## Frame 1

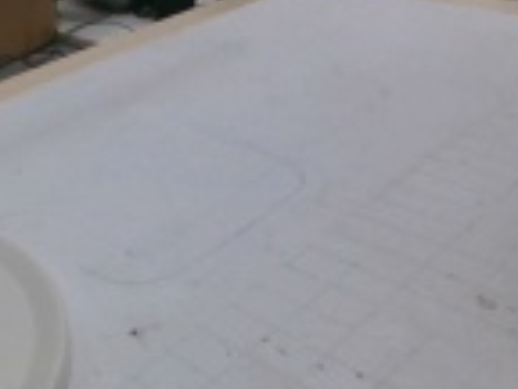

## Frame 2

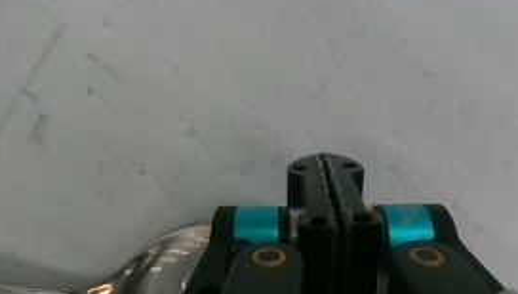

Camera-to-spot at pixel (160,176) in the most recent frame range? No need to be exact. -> about 14 cm
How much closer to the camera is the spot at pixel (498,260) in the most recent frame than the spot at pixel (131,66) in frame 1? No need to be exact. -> 44 cm
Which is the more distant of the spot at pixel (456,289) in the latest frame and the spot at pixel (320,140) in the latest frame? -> the spot at pixel (320,140) in the latest frame
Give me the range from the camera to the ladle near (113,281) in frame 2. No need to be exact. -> about 12 cm
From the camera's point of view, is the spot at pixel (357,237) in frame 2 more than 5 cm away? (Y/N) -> Y
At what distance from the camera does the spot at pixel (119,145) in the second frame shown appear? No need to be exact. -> about 14 cm
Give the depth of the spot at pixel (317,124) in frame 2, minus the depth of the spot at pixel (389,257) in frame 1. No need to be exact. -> -23 cm
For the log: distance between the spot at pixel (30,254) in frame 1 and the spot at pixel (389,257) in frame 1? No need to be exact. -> about 16 cm
